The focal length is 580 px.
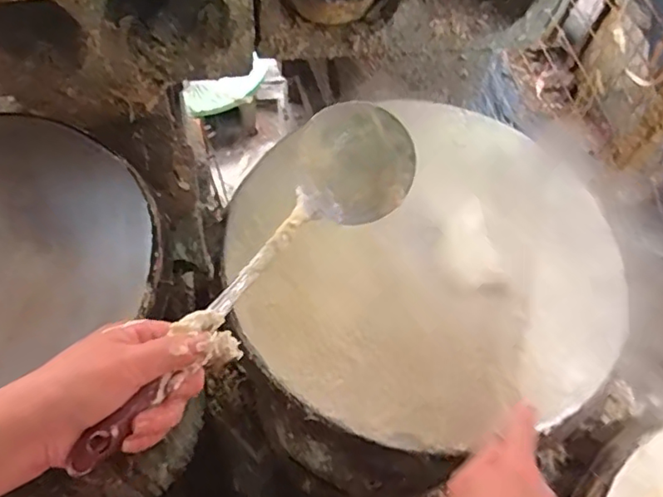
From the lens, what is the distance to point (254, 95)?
169.7 cm

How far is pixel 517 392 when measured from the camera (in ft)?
1.613

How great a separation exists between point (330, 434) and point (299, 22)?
1.690 ft

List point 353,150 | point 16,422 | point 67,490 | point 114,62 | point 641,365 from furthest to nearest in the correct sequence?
point 641,365 → point 114,62 → point 67,490 → point 353,150 → point 16,422

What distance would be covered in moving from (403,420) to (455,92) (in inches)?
20.65

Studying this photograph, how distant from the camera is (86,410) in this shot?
329mm

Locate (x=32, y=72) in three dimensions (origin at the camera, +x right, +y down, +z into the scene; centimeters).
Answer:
(-36.5, -21.5, 68.7)

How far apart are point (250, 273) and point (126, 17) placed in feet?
1.475

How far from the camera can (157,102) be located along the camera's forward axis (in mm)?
724

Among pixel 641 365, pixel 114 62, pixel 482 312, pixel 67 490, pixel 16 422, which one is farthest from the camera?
pixel 641 365

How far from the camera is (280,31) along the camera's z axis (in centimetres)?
73.7

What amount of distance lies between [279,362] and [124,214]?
212 millimetres

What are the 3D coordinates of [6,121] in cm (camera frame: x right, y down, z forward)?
(-35.2, -13.7, 60.7)

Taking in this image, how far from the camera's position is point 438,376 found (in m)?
0.508

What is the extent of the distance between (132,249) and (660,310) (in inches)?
31.96

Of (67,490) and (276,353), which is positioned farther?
(67,490)

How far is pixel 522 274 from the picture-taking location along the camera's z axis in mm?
528

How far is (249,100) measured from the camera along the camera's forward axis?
168.1cm

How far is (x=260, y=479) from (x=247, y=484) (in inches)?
1.17

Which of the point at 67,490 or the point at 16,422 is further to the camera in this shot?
the point at 67,490

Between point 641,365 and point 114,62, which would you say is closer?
point 114,62

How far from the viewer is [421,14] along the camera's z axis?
2.412ft

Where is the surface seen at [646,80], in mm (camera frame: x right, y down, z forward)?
(494, -265, 960)
